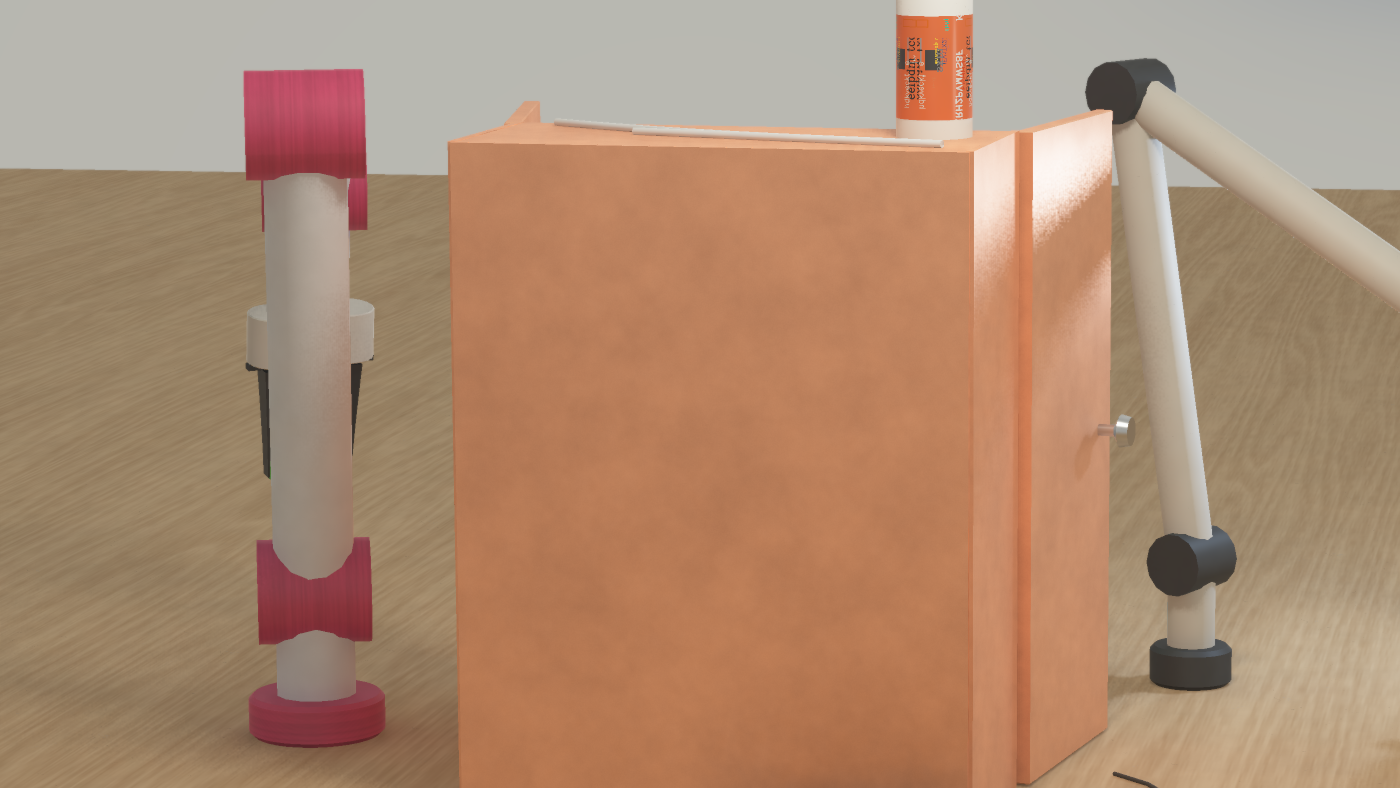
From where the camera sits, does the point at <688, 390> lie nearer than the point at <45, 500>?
yes
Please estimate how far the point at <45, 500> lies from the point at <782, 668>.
Close to 1.63 m.
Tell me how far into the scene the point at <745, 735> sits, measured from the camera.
About 3.08 m from the camera.
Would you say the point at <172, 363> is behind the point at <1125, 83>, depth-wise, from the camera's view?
yes
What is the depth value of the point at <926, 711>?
It's 3.04 m away.
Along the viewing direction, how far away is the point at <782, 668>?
It's roughly 3.07 m from the lens.
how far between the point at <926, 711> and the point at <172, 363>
Approximately 2.63 m.
